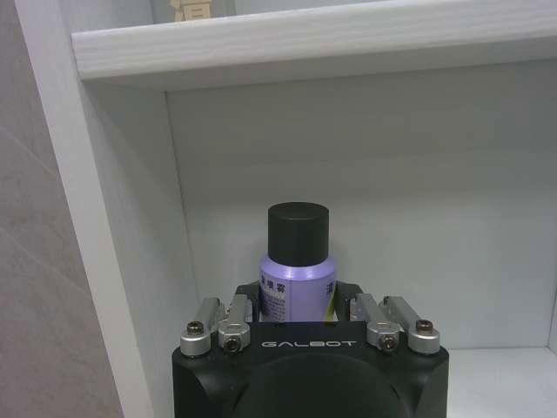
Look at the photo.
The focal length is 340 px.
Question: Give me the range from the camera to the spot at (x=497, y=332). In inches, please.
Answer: approximately 9.6 inches

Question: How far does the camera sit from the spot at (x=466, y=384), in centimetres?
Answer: approximately 22.1 centimetres

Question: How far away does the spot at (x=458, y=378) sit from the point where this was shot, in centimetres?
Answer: approximately 22.7 centimetres

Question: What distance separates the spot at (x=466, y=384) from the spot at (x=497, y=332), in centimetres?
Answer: approximately 4.9 centimetres

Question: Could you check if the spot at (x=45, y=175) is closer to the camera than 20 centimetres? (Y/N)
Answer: N

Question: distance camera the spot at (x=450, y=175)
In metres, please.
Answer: approximately 0.216 metres

